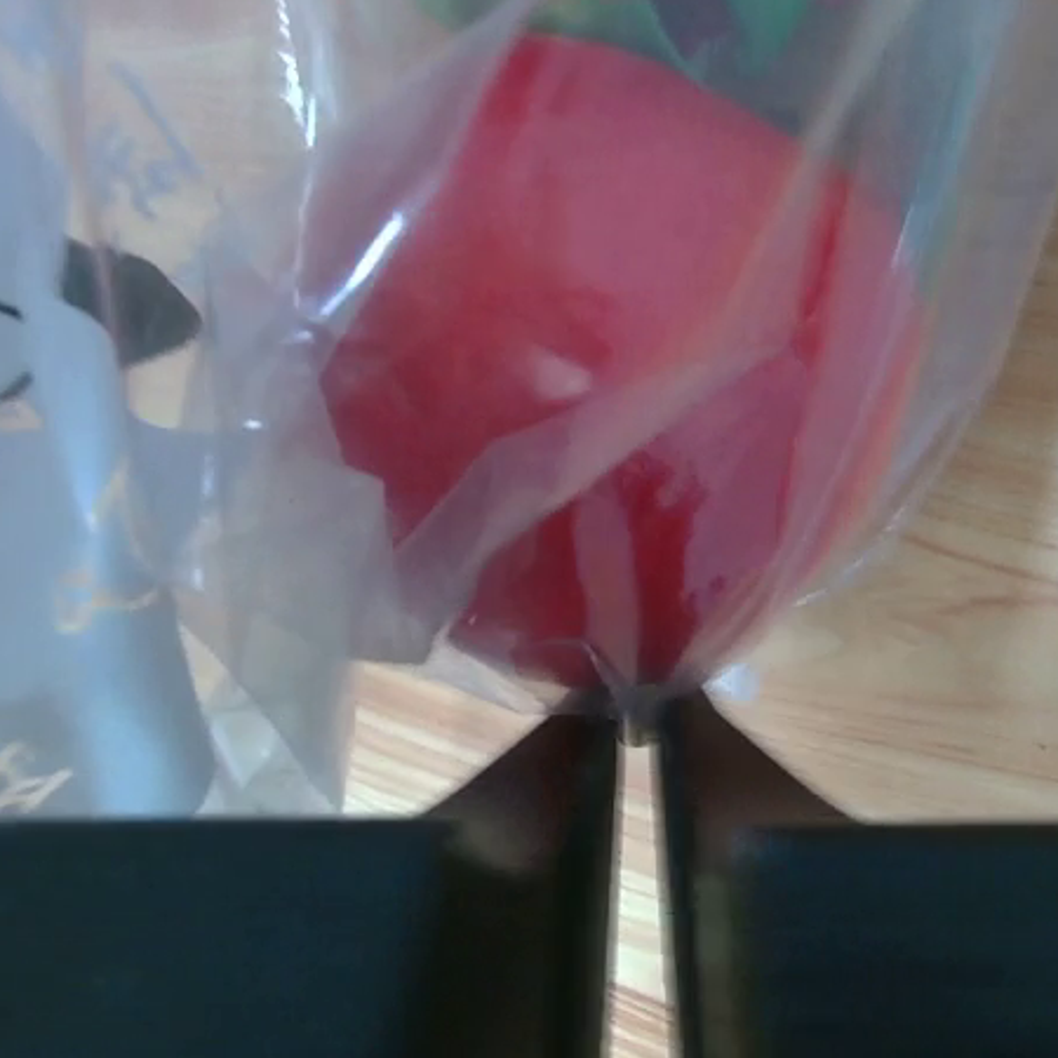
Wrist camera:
Wider than 0.1 meters? I mean the red fruit at <617, 375>.
Answer: No.
Looking at this photo, what's the depth of the red fruit at <617, 375>? No need to be exact.
Answer: Around 0.12 meters.
